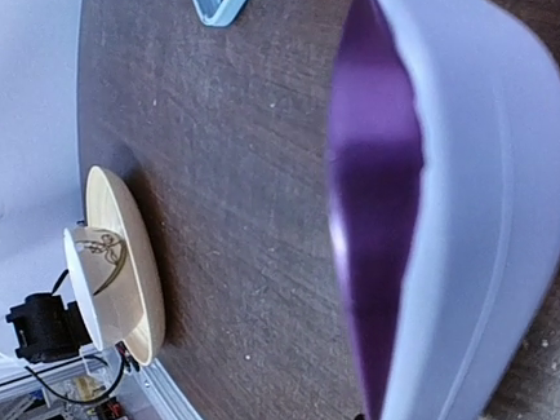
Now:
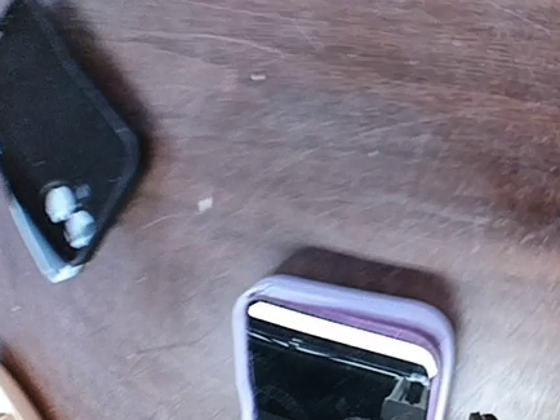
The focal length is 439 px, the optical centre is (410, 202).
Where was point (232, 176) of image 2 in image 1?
out of view
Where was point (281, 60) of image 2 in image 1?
out of view
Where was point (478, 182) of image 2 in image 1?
out of view
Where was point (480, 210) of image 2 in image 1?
out of view
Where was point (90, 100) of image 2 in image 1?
out of view
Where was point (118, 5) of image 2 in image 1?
out of view
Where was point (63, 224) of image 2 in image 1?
out of view
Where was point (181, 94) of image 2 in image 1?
out of view
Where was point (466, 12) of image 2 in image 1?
out of view
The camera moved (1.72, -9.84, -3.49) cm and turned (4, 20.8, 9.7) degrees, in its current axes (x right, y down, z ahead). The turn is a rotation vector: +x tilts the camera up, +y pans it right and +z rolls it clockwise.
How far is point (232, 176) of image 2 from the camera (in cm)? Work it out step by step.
In image 1: out of view, so can't triangulate
Depth ≈ 15.1 cm
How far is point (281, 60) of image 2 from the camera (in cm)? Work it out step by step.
In image 1: out of view, so can't triangulate
Depth ≈ 13.8 cm
